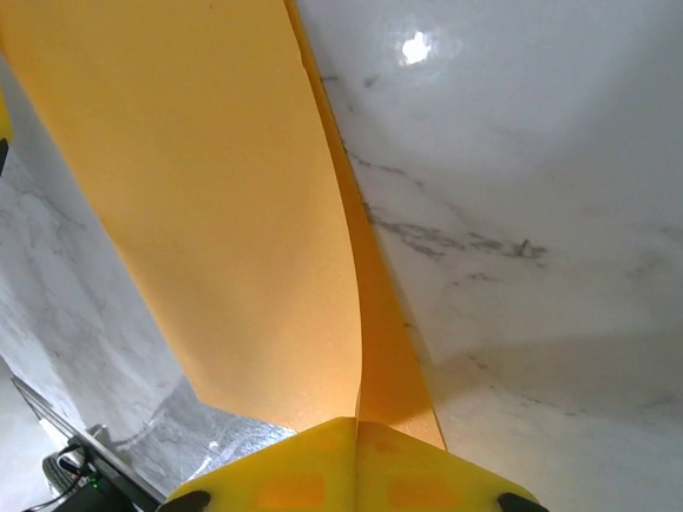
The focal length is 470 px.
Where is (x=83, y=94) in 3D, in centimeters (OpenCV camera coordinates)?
(-6.1, -3.8, 11.2)

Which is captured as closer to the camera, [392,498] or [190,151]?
[392,498]

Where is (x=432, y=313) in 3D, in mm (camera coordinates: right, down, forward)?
(14, 9, 73)

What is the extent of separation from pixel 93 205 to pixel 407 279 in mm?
111

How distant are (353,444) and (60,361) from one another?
0.316m

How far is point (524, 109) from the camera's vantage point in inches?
1.97

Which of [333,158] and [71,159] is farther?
[71,159]

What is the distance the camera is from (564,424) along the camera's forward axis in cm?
6.7

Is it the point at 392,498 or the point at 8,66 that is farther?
the point at 8,66

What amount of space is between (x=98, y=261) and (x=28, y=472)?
0.669 metres

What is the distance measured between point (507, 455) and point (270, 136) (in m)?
0.067

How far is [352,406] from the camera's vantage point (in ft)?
0.335

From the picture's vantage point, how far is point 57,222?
0.173m

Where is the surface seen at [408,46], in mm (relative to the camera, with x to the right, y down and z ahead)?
(8, -25, 55)

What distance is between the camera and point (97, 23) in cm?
9.3

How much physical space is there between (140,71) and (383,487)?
0.086m

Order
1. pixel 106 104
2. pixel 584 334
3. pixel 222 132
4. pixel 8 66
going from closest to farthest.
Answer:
pixel 584 334, pixel 222 132, pixel 106 104, pixel 8 66

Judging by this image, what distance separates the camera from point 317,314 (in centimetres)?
9.3

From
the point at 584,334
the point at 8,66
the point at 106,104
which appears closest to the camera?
the point at 584,334

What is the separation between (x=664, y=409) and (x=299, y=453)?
0.052 m

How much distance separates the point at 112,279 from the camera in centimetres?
16.5

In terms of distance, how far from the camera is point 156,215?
0.386 ft

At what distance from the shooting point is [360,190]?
2.78 inches
